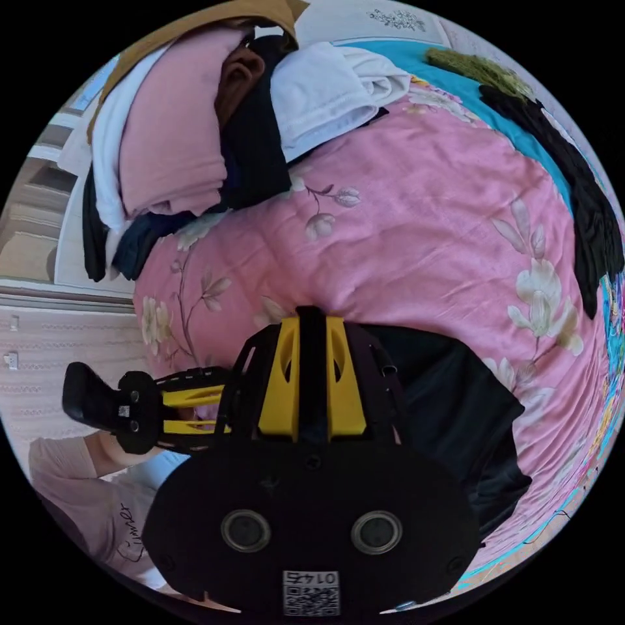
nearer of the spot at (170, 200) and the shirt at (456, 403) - The spot at (170, 200)
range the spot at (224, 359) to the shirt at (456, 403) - 21.8 cm
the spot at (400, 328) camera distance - 12.7 cm
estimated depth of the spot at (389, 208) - 12.9 cm
